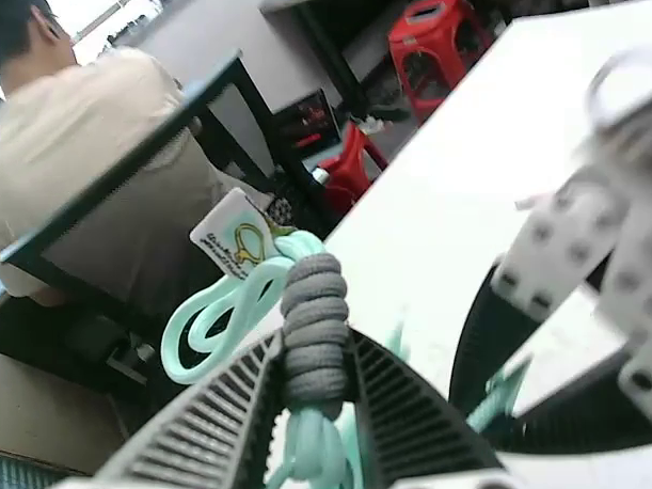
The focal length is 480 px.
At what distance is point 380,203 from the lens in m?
0.654

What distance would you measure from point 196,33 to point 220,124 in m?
1.572

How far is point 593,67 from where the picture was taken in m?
0.598

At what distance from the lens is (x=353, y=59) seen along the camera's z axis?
2458mm

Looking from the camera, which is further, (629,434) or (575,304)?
(575,304)

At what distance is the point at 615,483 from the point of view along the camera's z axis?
309mm

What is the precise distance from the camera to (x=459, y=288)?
19.08 inches

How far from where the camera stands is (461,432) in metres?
0.089

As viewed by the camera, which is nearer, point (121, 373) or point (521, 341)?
point (521, 341)

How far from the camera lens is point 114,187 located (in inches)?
29.53

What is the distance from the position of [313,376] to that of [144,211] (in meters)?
0.758

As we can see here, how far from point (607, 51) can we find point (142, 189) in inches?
27.19

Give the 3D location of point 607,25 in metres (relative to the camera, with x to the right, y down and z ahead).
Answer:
(0.372, -0.290, 0.636)

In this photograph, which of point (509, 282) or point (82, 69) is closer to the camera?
point (509, 282)

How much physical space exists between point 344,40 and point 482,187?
2058mm

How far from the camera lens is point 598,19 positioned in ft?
2.158

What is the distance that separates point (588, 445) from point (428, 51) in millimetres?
1917

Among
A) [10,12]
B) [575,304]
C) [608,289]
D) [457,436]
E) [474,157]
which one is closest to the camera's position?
[457,436]

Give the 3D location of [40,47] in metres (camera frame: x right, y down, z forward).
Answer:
(-0.527, -0.363, 0.891)

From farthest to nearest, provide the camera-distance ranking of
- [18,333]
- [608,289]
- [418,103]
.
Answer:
1. [418,103]
2. [18,333]
3. [608,289]

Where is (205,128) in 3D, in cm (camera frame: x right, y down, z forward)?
(-20.1, -19.3, 80.3)

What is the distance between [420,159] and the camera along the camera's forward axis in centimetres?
67.1
